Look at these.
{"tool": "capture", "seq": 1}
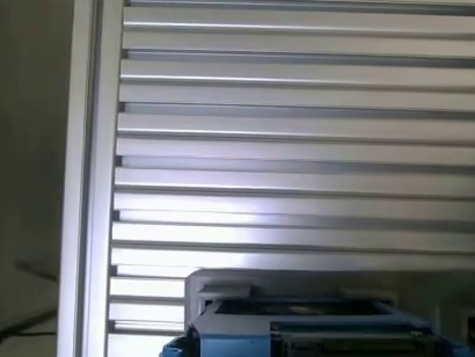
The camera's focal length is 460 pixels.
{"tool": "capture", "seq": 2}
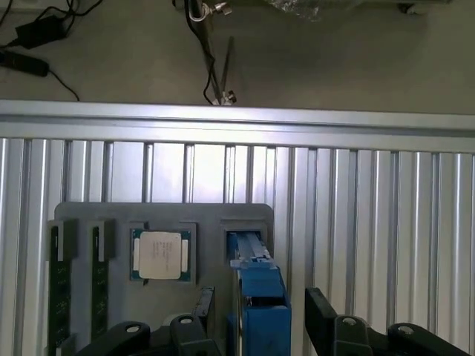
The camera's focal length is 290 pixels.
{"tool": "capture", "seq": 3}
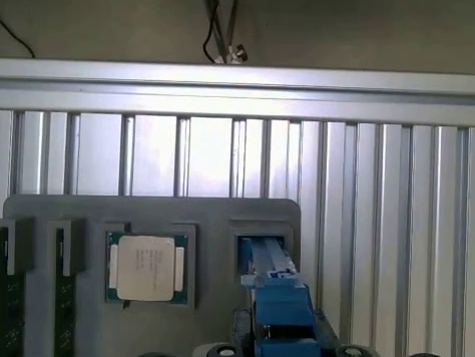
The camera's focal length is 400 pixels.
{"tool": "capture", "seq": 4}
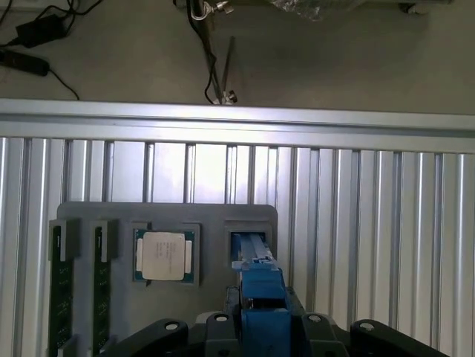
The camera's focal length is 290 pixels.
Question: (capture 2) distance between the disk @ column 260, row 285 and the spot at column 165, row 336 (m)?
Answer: 0.043

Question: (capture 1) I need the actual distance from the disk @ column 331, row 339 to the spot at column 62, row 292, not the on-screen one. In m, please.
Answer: 0.233

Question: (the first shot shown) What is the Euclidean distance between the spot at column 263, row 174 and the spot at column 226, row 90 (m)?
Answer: 0.068

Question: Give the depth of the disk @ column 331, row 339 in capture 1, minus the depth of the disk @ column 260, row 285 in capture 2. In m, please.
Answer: 0.050

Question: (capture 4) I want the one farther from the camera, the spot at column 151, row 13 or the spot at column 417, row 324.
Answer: spot at column 151, row 13

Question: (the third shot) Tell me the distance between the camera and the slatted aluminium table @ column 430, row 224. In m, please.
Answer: 0.278

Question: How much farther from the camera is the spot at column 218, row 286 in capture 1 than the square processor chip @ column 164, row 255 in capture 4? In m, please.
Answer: 0.047

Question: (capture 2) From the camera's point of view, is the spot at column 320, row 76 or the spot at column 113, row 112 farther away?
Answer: spot at column 320, row 76

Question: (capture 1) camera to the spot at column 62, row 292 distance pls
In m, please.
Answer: 0.334

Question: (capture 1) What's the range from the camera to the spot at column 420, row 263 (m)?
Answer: 0.316

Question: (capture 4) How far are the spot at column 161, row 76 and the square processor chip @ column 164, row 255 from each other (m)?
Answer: 1.035

